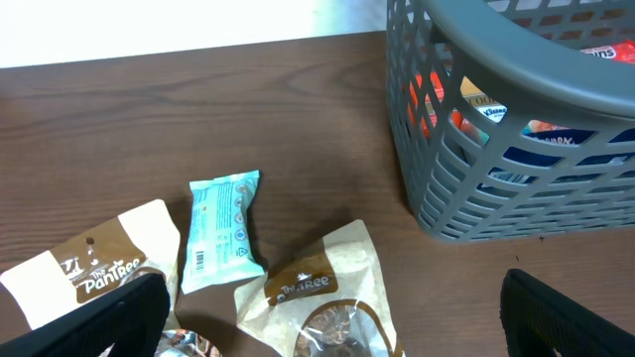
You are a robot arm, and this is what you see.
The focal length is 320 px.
**Question:** How much space is there between your fingertips and the teal packet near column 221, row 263?
A) 10.1 inches
B) 18.5 inches
**Answer:** A

**Question:** Along the direction of approach, how far does the tan PanTree pouch near column 312, row 307 lie ahead of the tips?
A) 5.3 inches
B) 9.2 inches
**Answer:** A

**Question:** For alignment with the tan PanTree pouch near column 312, row 307, how much vertical motion in the tool frame does the gripper need?
A) 6.1 inches up
B) 6.1 inches down
**Answer:** B

